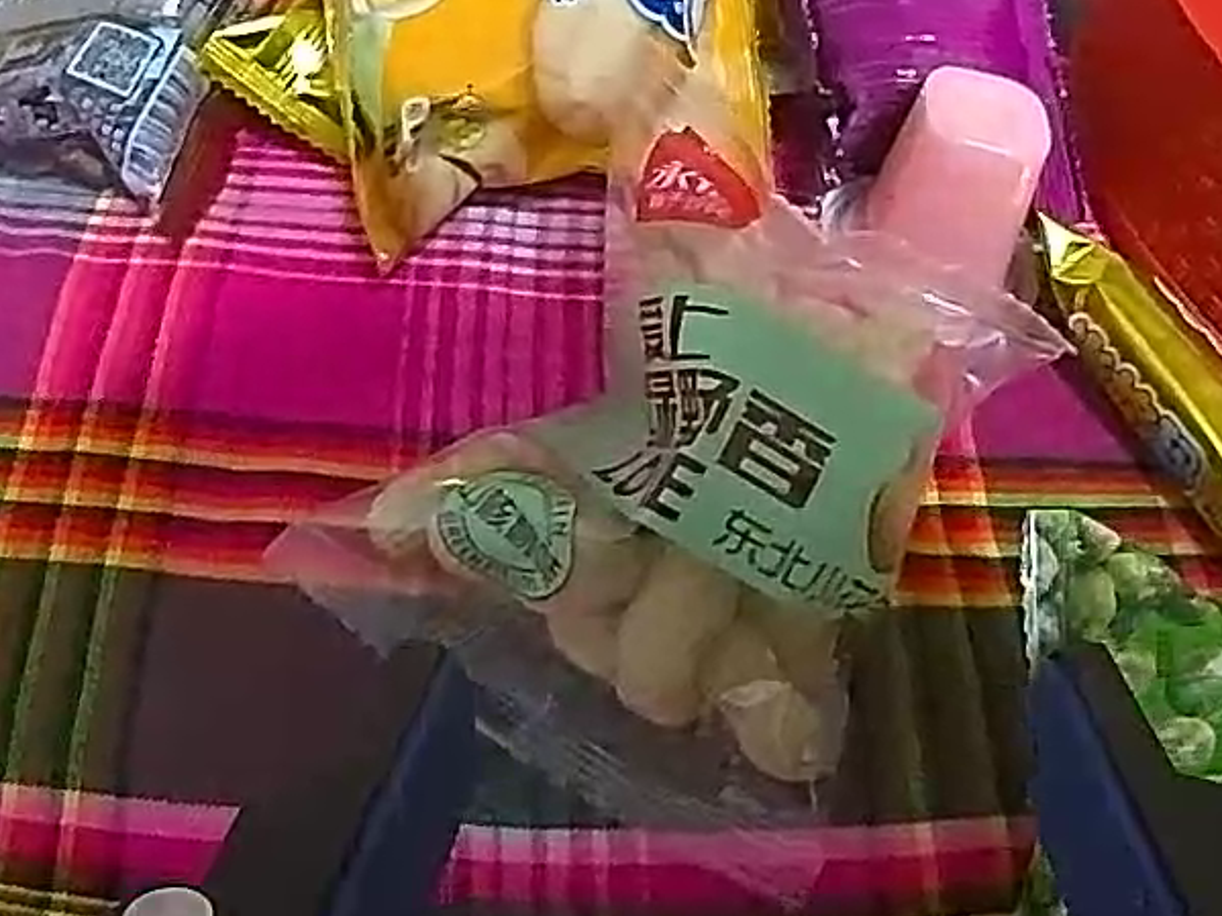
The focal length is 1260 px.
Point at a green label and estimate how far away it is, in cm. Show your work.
Location: (747, 443)
Edges: (688, 550), (816, 338)
Size in pixels = √((816 − 688)² + (550 − 338)²) = 248 px
Physical size ≈ 3.2 cm
Distance = focal length × physical size ÷ size in pixels = 1260 × 3.2 ÷ 248 = 16.3 cm
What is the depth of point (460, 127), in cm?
21.1
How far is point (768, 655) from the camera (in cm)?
17.0
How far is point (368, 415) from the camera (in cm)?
20.3
